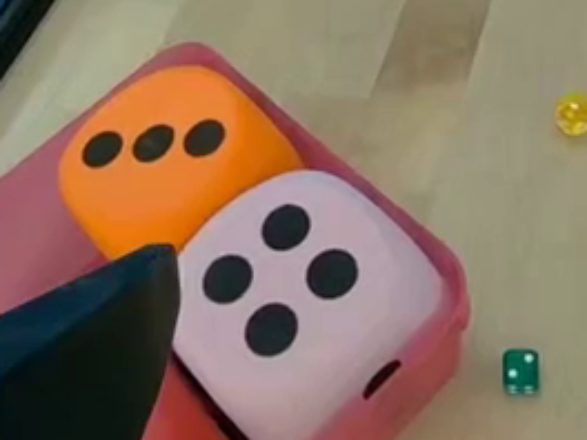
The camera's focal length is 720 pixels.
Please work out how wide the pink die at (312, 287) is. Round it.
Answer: approx. 8 centimetres
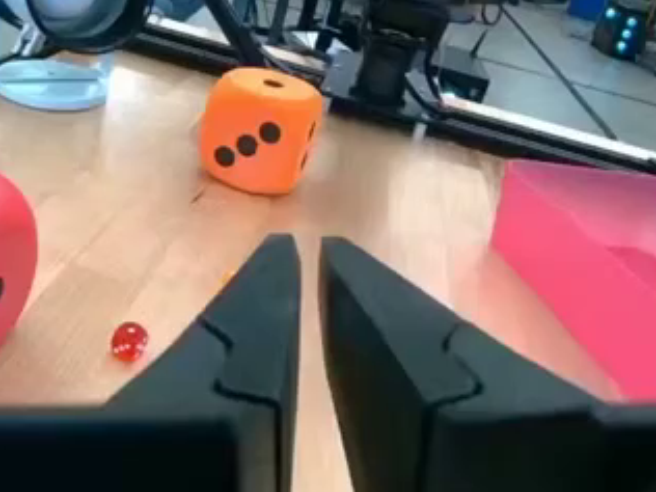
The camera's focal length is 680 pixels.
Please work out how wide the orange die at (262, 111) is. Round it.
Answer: approx. 9 centimetres
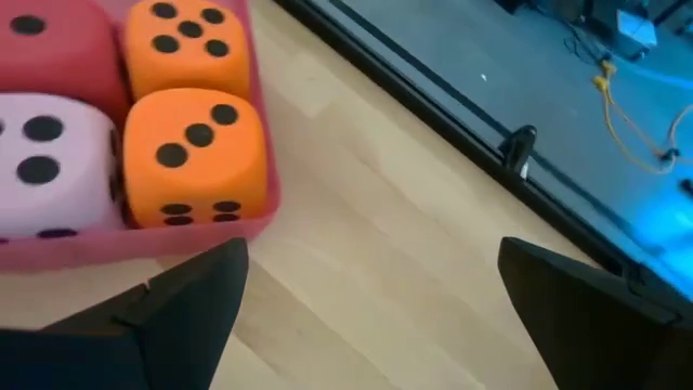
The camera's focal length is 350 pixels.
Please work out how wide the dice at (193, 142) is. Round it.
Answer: approx. 8 centimetres
